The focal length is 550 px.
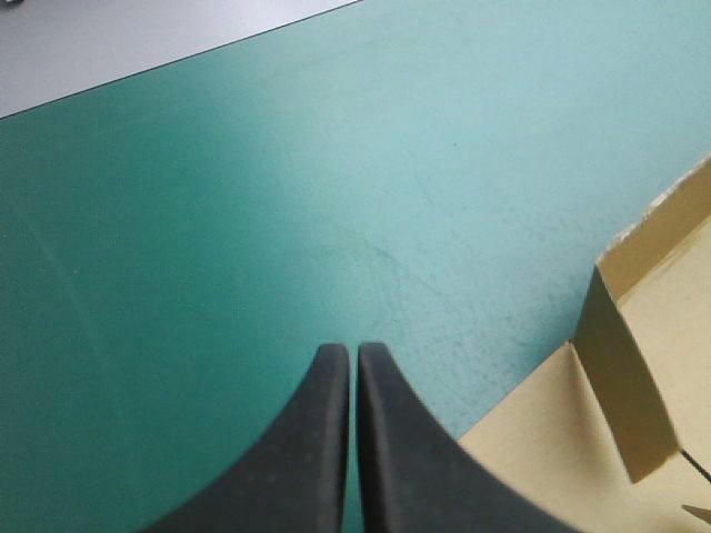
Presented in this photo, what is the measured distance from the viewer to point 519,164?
0.42 meters

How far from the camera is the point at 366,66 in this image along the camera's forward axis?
476 mm

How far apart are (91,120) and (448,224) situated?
0.31m

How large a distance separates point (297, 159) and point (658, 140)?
0.28 m

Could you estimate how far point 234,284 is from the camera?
391 mm

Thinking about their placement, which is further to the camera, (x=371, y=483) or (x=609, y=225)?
(x=609, y=225)

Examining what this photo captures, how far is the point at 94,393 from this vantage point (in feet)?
1.19

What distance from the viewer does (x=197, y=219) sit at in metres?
0.42

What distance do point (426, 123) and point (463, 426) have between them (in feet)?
0.77

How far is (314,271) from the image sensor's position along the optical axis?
0.39 m

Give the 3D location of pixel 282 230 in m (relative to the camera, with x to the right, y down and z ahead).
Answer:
(-0.050, -0.006, 0.408)

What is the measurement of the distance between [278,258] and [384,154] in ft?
0.39

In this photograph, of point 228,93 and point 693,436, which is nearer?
point 693,436

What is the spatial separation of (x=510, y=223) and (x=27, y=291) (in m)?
0.35

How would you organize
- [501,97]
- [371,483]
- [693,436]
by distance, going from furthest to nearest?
[501,97]
[693,436]
[371,483]

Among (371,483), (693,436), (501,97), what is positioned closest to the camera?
(371,483)

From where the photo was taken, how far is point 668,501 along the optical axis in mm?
313

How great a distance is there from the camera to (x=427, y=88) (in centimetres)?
45.9

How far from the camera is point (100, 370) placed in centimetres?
37.1

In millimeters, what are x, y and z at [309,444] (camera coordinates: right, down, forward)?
(-6, 29, 78)

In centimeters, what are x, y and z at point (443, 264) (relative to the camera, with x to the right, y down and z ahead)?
(6.6, 1.8, 38.7)

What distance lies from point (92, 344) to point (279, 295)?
0.429 ft

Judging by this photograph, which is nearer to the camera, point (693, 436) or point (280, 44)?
point (693, 436)
